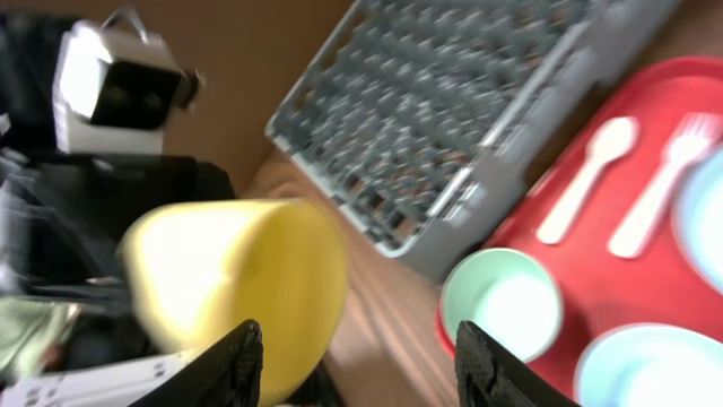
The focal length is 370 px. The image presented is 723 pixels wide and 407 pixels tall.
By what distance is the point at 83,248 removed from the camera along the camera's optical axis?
14.9 cm

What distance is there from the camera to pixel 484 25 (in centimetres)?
57.1

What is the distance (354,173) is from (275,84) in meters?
0.387

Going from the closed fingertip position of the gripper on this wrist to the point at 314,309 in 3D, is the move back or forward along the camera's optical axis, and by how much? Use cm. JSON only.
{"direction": "forward", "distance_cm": 3.5}

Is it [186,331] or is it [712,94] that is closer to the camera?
[186,331]

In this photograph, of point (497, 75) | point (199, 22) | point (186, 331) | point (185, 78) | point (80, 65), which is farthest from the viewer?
point (199, 22)

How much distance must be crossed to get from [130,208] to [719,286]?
0.435m

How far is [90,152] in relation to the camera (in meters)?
0.191

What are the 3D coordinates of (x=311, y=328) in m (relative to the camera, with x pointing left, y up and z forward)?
(0.016, -0.044, 0.129)

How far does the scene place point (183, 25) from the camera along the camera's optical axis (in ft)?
2.459

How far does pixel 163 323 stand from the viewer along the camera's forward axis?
0.114 meters

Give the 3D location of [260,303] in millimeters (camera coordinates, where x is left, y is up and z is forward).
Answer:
(31, -32, 116)

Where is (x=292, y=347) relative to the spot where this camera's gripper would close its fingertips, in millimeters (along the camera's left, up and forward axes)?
(22, -14, 29)

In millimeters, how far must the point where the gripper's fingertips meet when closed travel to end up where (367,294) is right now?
461

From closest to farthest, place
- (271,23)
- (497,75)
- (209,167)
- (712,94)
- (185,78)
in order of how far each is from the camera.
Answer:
(185,78), (209,167), (712,94), (497,75), (271,23)

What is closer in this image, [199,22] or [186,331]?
[186,331]

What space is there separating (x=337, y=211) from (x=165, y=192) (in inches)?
18.13

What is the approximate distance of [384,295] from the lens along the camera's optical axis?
1.717 feet

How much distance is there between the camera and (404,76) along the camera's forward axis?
2.135 feet

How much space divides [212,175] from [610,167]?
40.2cm

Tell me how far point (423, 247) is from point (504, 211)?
11.8cm

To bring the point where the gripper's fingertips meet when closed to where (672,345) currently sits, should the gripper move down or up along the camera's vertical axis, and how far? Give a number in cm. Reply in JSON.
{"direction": "down", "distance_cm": 8.0}

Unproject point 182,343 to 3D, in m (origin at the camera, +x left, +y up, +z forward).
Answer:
(0.052, -0.042, 0.108)

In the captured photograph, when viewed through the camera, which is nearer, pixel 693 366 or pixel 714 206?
pixel 693 366

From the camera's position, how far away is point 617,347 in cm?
30.4

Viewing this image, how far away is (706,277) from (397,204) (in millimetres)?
349

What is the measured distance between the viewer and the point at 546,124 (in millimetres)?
423
